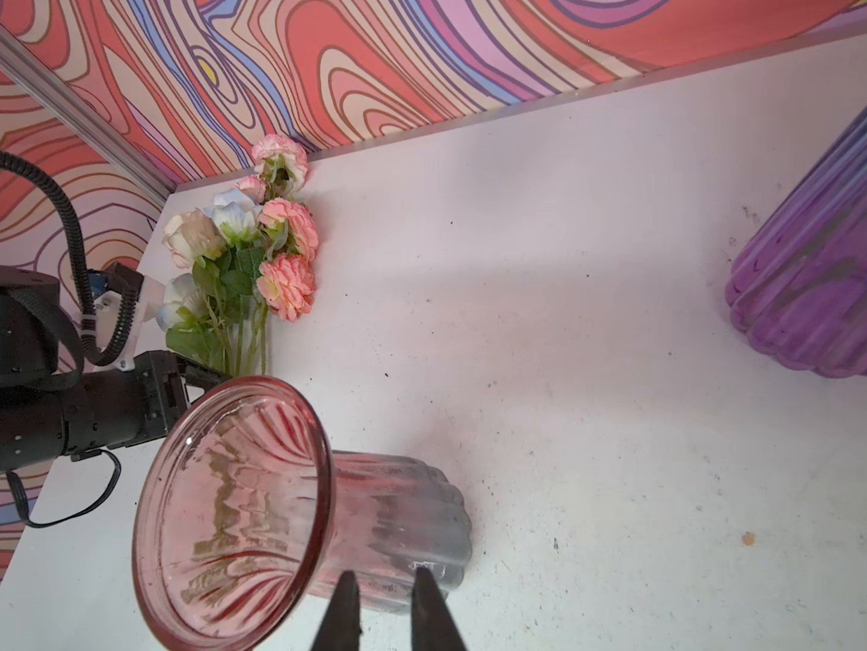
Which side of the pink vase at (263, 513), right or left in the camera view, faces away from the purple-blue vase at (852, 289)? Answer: left
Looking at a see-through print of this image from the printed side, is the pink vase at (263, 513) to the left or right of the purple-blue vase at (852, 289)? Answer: left
